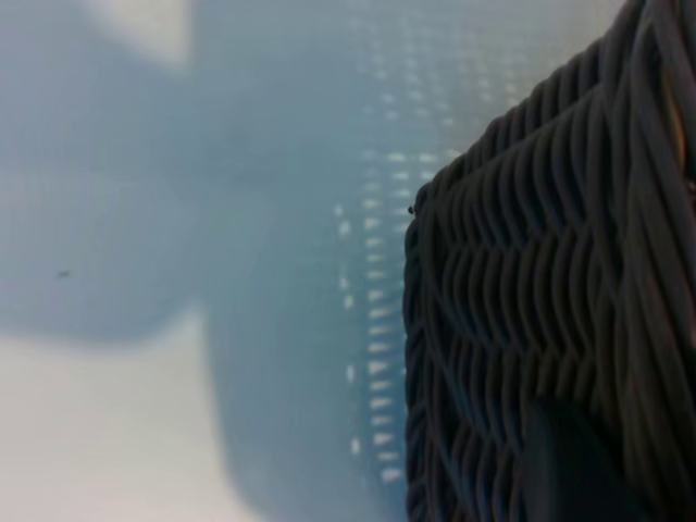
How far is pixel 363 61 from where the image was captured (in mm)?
204

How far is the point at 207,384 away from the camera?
0.588 feet

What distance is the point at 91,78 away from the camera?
165 mm

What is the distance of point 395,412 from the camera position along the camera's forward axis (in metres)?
0.21

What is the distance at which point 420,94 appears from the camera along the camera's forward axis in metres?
0.21

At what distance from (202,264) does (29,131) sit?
61 millimetres

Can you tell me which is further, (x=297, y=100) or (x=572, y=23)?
(x=572, y=23)

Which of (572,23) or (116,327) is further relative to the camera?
(572,23)

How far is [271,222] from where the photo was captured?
18.8 cm

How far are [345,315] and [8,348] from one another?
0.10 meters

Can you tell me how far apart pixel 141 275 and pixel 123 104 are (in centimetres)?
5.1

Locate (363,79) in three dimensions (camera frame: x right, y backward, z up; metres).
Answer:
(0.003, -0.204, 0.060)

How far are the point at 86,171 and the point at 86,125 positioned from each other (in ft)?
0.04

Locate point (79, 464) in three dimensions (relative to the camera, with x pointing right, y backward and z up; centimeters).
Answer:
(-8.0, -16.4, -6.3)

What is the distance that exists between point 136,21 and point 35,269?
79 millimetres

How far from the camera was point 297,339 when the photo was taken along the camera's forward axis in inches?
7.57

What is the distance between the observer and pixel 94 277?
6.49 inches

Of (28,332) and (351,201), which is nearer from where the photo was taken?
(28,332)

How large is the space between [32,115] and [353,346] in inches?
4.83

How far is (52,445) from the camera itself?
0.16m

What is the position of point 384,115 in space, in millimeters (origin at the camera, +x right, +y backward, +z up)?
(11, -207, 48)
